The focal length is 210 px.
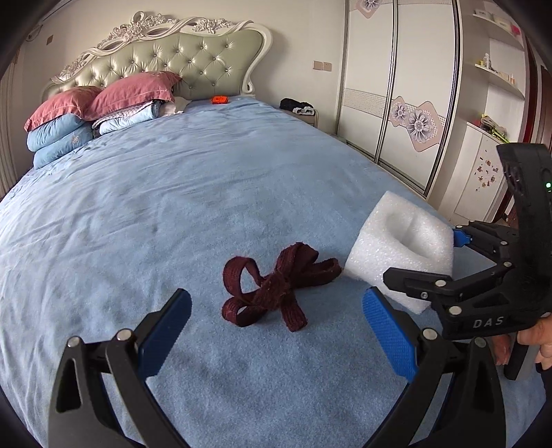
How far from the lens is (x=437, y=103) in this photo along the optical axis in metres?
0.860

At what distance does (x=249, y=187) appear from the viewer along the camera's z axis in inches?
11.88

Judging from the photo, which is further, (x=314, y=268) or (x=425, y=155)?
(x=425, y=155)

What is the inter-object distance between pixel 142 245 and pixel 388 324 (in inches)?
9.45

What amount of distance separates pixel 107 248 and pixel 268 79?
1853 mm

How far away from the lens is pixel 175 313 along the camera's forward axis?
3.49 inches

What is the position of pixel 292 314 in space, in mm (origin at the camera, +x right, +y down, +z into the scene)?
(11, 59, 143)

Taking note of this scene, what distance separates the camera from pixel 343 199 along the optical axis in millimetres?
291

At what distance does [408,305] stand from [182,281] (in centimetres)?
19.8

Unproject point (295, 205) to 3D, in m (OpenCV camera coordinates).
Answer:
(0.023, -0.033, 0.270)

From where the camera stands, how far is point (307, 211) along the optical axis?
26.2 centimetres

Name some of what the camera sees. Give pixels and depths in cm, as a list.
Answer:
- wardrobe (407, 103): 109.4 cm
- dark red knitted strap (276, 286): 12.4 cm

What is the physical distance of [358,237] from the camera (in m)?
0.154

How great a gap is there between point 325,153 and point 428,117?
1184 millimetres

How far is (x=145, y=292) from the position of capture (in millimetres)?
159

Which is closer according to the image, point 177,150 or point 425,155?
point 177,150

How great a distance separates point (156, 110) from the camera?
0.929 metres

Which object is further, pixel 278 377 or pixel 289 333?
pixel 289 333
